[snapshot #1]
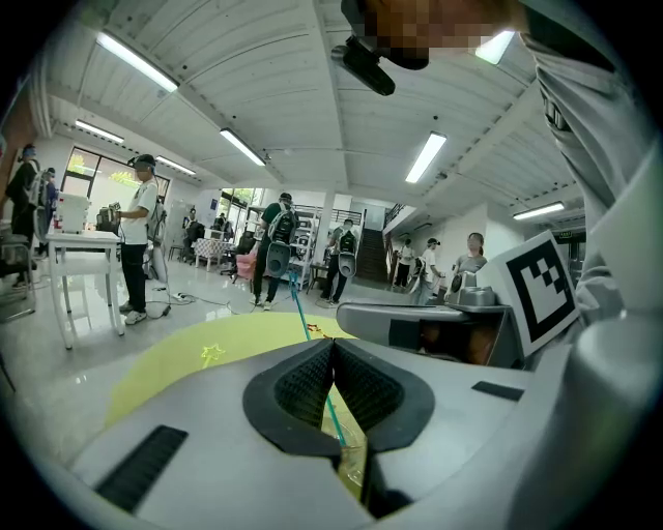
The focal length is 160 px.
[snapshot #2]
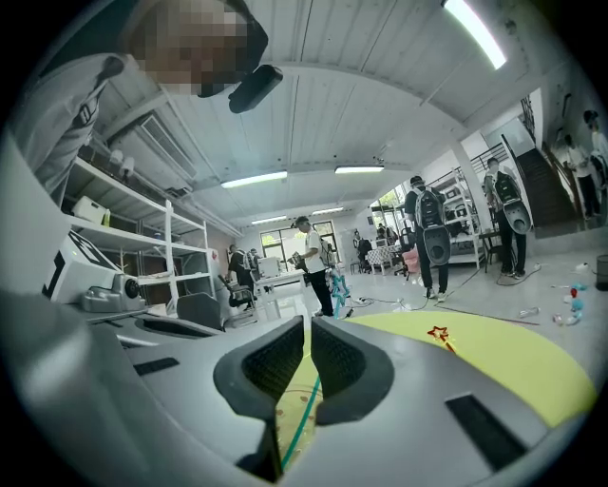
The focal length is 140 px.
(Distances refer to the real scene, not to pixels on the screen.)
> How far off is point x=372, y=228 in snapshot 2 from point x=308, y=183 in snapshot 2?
roughly 3.06 metres
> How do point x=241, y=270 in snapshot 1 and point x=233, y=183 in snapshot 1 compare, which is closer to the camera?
The nearer one is point x=241, y=270 in snapshot 1.
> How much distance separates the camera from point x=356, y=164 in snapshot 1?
Estimated at 3.06 metres.
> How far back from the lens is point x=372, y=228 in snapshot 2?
About 5.12 metres.
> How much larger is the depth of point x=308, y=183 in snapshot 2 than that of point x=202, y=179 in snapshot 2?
Approximately 1.18 metres.
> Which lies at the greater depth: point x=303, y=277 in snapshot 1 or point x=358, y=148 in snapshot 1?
That's point x=303, y=277 in snapshot 1.
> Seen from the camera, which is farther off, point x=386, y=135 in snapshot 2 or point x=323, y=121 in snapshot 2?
Point x=386, y=135 in snapshot 2 is farther.
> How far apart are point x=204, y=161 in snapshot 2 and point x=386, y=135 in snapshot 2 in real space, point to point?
Just about 3.54 metres.
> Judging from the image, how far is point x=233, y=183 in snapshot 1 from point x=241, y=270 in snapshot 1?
Just about 3.45 metres.
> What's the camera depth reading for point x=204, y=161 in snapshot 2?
Close to 2.04 metres.
